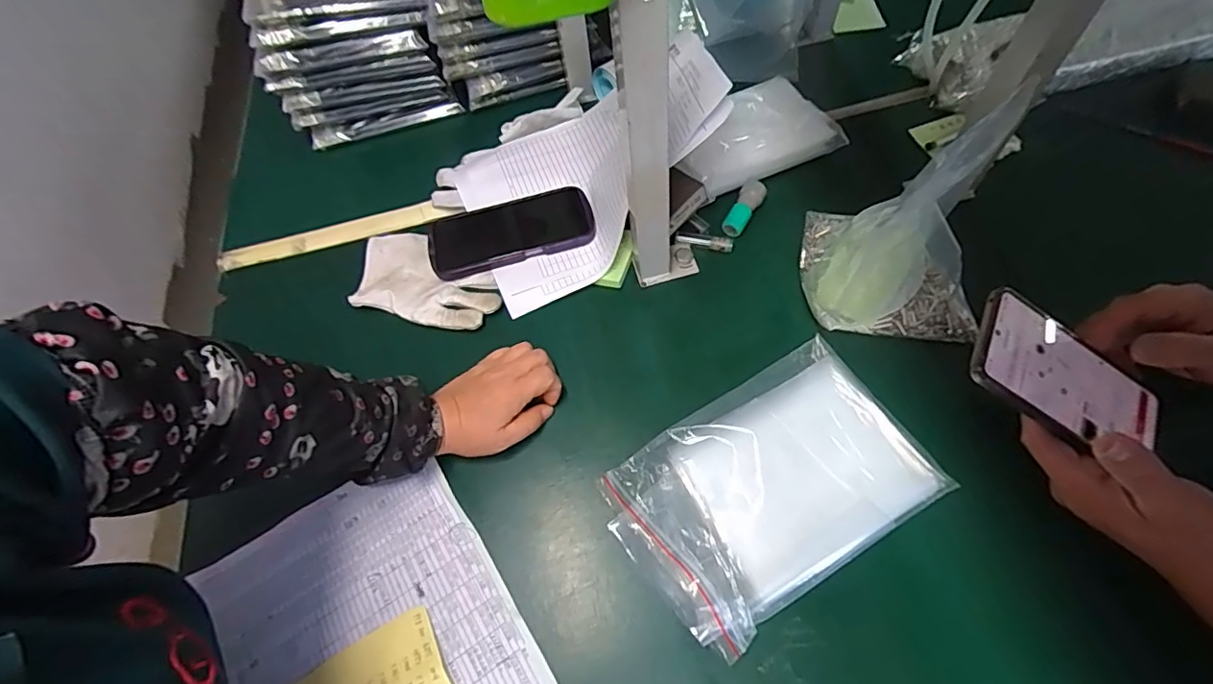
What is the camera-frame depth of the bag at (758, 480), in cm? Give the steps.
Edges: (650, 582), (880, 401)
Physical size across the view ≈ 22.6 cm
Size in pixels = √((880 - 650)² + (582 - 401)²) = 293 px
Focal length ≈ 540 px
Depth = focal length × physical size / size in pixels = 540 × 22.6 / 293 = 41.7 cm
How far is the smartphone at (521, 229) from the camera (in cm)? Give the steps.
Edges: (428, 255), (592, 210)
Physical size across the view ≈ 17.8 cm
Size in pixels = √((592 - 428)² + (255 - 210)²) = 170 px
Depth = focal length × physical size / size in pixels = 540 × 17.8 / 170 = 56.5 cm
